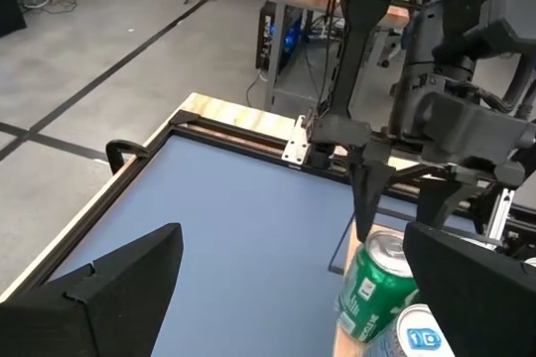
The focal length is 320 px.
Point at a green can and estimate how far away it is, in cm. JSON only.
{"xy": [378, 291], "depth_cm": 29.3}
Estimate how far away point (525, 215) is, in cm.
67.9
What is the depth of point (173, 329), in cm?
49.2
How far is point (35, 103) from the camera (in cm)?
214.3
